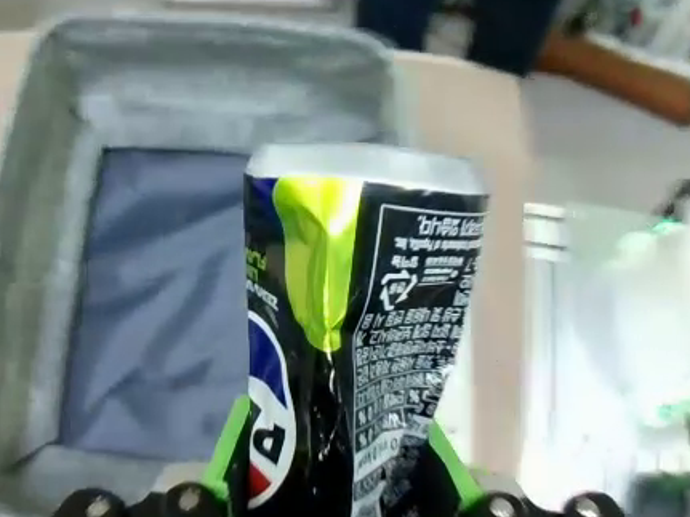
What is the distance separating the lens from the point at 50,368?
0.32 meters

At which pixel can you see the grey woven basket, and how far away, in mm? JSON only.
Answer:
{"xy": [21, 301], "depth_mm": 298}

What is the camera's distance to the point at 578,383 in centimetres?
49.6

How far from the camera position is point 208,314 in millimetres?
354

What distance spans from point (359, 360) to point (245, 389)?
25.2cm

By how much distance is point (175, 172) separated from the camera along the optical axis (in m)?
0.39

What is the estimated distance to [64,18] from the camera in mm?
297

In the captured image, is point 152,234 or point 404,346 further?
point 152,234

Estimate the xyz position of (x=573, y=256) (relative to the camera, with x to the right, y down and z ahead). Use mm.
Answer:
(222, -4, 533)

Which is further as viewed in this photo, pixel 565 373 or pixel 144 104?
pixel 565 373

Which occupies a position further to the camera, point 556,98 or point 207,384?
point 556,98

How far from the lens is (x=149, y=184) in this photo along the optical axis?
1.247 feet

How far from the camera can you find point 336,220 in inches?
3.71

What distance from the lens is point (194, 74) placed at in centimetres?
35.7

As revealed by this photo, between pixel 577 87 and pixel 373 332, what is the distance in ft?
5.27

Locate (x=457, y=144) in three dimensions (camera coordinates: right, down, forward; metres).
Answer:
(0.083, -0.083, 0.416)

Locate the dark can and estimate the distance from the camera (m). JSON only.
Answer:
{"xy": [364, 268], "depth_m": 0.097}

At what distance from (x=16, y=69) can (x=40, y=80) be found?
0.17 m

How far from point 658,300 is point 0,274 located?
0.45m
